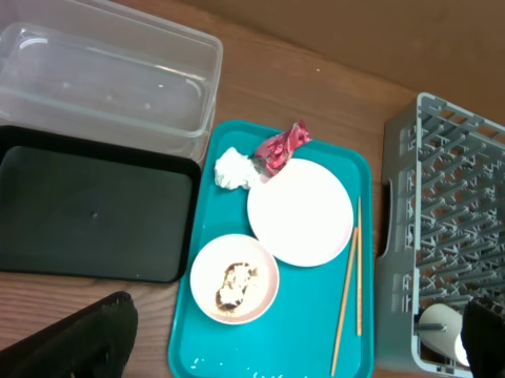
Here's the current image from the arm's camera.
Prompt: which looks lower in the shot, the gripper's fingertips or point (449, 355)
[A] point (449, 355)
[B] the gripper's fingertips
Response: [A] point (449, 355)

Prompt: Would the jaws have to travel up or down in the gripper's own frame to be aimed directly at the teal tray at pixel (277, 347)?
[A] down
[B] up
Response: [A] down

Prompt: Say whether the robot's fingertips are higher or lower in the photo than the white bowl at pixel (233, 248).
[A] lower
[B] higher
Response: [A] lower

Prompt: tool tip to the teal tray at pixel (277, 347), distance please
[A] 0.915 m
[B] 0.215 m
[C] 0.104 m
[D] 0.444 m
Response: [D] 0.444 m

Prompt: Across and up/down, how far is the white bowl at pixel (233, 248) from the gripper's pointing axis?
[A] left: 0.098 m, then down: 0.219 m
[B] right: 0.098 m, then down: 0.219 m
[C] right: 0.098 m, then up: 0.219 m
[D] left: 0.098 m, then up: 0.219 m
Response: [A] left: 0.098 m, then down: 0.219 m

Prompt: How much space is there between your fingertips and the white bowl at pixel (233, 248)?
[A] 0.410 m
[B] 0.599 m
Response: [A] 0.410 m

